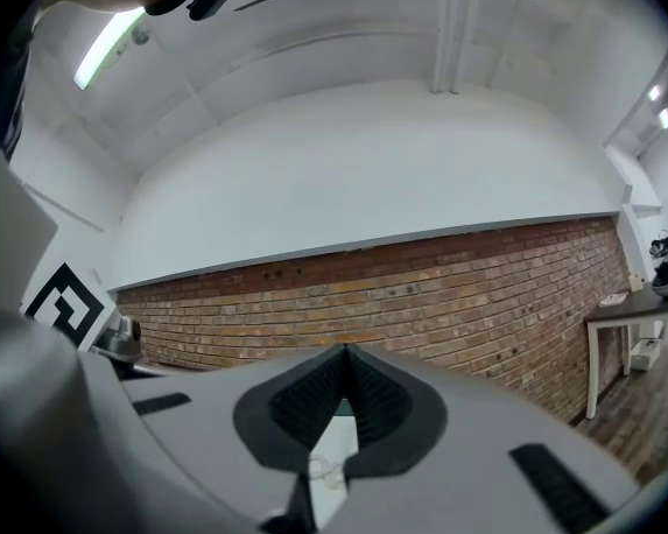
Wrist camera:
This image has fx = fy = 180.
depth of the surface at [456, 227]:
698mm
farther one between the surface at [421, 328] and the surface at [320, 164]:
the surface at [320, 164]
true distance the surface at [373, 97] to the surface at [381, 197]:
1110mm
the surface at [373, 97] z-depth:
1084mm
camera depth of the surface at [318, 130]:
1049mm
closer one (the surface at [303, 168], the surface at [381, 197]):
the surface at [381, 197]
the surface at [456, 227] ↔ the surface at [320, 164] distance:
807mm
